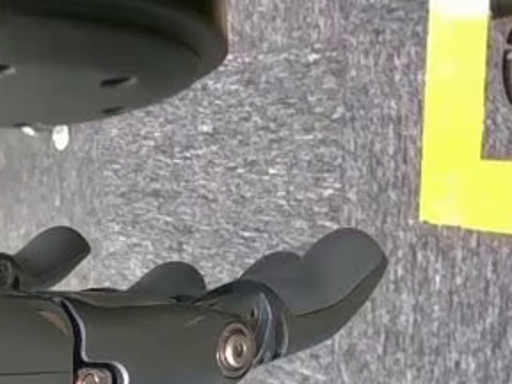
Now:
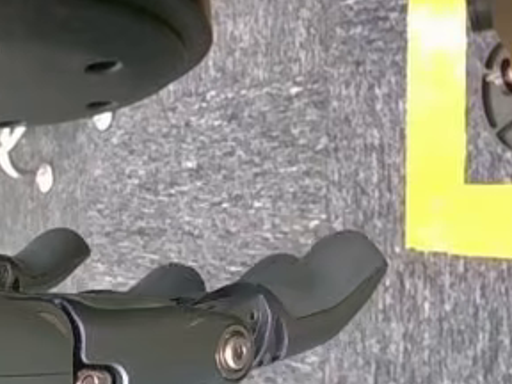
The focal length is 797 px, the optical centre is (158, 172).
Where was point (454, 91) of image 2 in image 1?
[474, 64]
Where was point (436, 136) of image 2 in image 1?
[454, 109]
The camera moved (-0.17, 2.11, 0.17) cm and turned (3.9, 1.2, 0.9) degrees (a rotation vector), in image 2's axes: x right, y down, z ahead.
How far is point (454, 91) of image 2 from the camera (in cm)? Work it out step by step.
In image 1: (474, 64)
Lens distortion: small
Corrected for the turn = (474, 64) rotated by (-3.9, -1.2, -0.9) degrees = (451, 115)
Shift in y = 115 − 91 = 24 px
Pixels from centre = 115 − 172 = -57 px
Depth = (focal length × move down − pixels from centre × move ahead) ÷ shift = (797 × 2.11 − (-57) × 0.17) ÷ 24 = (1681.67 − (-9.69)) ÷ 24 = 1691.36 ÷ 24 = 70.5 cm
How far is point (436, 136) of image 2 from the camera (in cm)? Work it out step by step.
In image 1: (454, 109)
Lens distortion: small
Corrected for the turn = (454, 109) rotated by (-3.9, -1.2, -0.9) degrees = (434, 159)
Shift in y = 159 − 136 = 23 px
Pixels from centre = 159 − 172 = -13 px
Depth = (focal length × move down − pixels from centre × move ahead) ÷ shift = (797 × 2.11 − (-13) × 0.17) ÷ 23 = (1681.67 − (-2.21)) ÷ 23 = 1683.88 ÷ 23 = 73.2 cm
